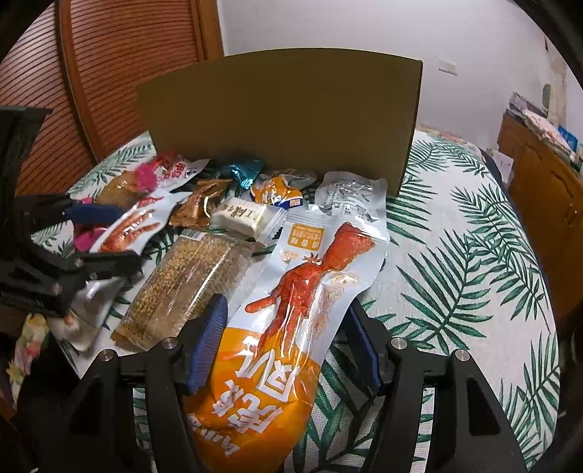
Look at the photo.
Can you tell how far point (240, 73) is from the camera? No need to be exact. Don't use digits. One hundred fifty-three millimetres
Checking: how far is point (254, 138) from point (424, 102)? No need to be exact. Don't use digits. One thousand nine hundred thirty-nine millimetres
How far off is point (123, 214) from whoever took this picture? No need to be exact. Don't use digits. One hundred eighty-two millimetres
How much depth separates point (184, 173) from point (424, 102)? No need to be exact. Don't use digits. One thousand two hundred millimetres
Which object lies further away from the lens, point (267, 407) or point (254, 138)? Point (254, 138)
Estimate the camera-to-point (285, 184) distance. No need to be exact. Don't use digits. One hundred eighty-six millimetres
